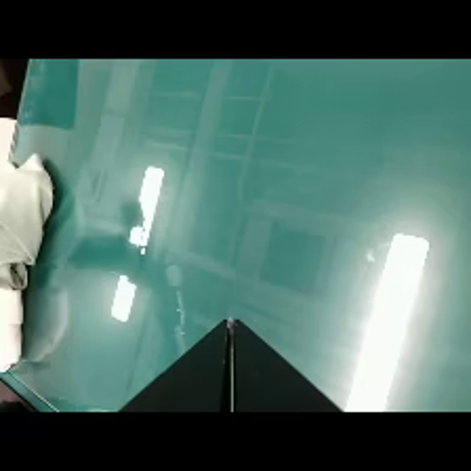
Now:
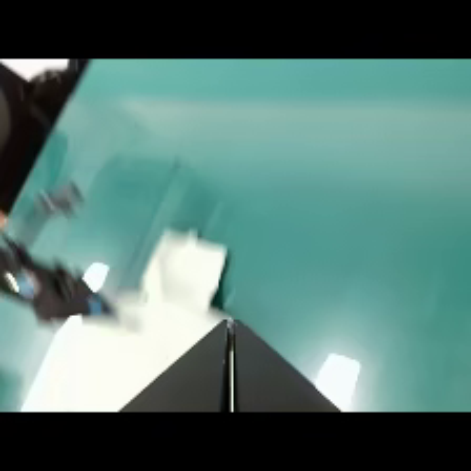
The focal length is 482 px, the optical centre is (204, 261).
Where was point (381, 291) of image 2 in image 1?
[418, 140]
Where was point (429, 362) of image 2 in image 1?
out of view
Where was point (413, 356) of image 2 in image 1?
[462, 216]
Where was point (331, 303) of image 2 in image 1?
[356, 167]
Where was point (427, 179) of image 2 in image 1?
out of view
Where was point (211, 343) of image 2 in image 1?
on the gripper
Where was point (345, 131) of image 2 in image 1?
out of view
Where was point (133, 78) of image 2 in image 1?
out of view
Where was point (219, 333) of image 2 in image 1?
on the gripper
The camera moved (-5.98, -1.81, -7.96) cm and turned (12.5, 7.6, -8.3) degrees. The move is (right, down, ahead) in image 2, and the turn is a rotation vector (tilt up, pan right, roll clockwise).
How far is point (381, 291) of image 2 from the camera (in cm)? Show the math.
In image 1: (418, 140)
Lens distortion: small
Without the rotation = (418, 140) rotated by (-12.5, -7.6, 8.3) degrees = (348, 276)
Disparity in x = 348 - 381 = -33 px
Pixels from centre = 348 - 204 = 144 px
Depth = (focal length · move right - pixels from centre · move ahead) / disparity = (482 · (-5.98) - 144 · (-7.96)) / (-33) = (-2882.36 - (-1146.24)) / (-33) = -1736.12 / (-33) = 52.6 cm
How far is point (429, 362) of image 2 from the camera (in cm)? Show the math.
In image 1: out of view, so can't triangulate
Depth by eye ≈ 47.3 cm
